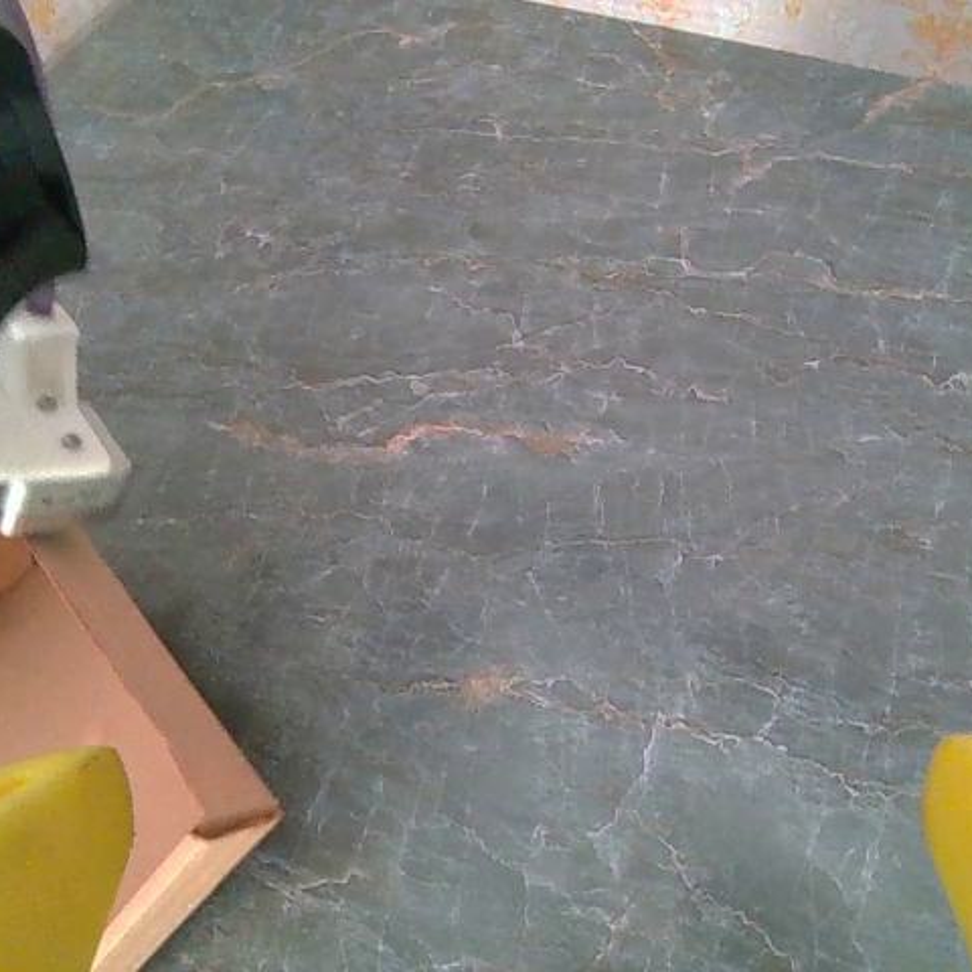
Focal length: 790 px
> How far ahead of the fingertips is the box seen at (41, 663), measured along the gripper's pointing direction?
Roughly 0.152 metres.
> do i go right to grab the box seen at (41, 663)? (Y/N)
N.
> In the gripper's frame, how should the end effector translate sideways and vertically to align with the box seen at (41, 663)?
Left by 0.170 metres, down by 0.107 metres.
